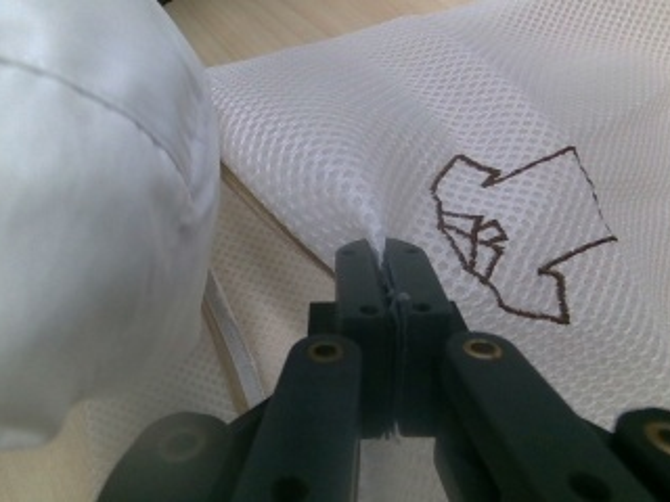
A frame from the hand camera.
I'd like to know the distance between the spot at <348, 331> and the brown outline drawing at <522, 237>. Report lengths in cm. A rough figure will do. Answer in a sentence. The distance separating the spot at <348, 331> and the brown outline drawing at <522, 237> is roughly 12 centimetres.
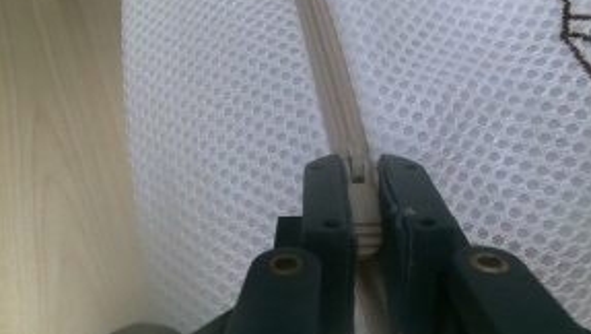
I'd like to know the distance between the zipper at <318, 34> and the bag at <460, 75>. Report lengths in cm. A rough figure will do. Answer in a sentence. The distance separating the zipper at <318, 34> and the bag at <460, 75> is roughly 5 centimetres.
